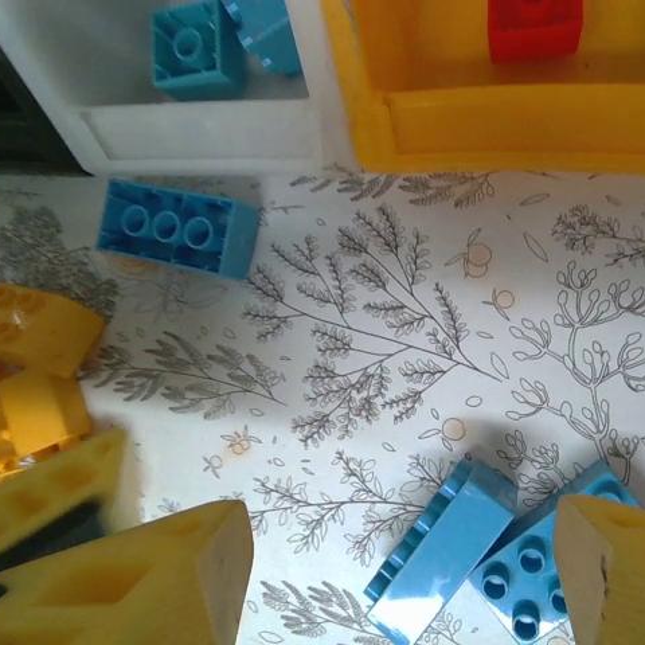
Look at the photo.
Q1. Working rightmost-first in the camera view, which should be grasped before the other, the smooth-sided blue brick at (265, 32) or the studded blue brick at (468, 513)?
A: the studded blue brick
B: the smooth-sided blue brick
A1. A

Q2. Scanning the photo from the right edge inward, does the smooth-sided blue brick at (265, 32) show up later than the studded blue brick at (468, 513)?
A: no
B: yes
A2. B

